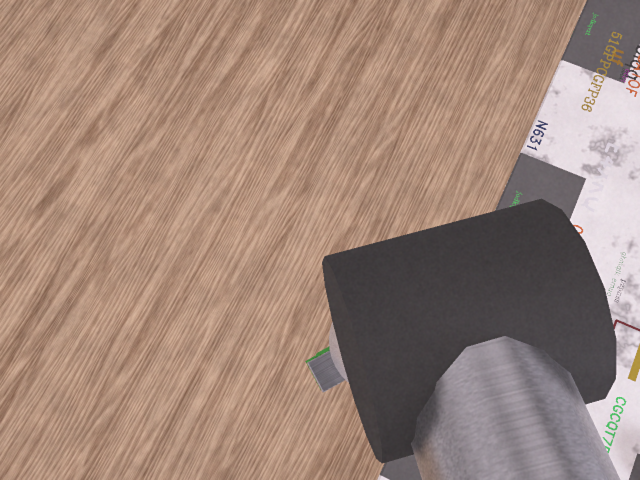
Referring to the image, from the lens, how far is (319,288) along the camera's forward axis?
1794 mm

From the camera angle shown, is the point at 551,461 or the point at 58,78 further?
the point at 58,78

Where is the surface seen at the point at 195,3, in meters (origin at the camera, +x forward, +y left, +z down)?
(2.077, 0.308, -0.586)

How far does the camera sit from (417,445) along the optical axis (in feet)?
0.924

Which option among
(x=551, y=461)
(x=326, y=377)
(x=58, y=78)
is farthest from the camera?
(x=58, y=78)

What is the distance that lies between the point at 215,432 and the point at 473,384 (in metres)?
1.477

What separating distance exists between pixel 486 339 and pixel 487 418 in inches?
1.10

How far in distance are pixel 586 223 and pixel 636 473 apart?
0.247 m

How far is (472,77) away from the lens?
1988 mm

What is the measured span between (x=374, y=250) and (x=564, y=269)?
66 mm

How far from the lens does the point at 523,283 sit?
0.281m

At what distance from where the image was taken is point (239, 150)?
6.302 feet

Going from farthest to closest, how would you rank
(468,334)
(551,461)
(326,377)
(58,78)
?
(58,78) > (326,377) > (468,334) > (551,461)

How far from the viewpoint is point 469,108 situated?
1956 millimetres

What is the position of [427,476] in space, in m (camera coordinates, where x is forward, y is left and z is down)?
(0.274, -0.035, 0.077)

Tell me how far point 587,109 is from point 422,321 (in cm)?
69.5

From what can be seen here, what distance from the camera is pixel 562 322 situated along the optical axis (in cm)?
27.9

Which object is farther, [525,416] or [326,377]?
[326,377]

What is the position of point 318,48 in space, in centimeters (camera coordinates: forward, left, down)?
(202.3, 0.4, -46.2)

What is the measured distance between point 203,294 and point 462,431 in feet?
5.111

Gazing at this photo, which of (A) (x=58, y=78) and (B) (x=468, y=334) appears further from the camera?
(A) (x=58, y=78)

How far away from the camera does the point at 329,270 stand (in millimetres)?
303

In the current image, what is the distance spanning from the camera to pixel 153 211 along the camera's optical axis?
1866 mm
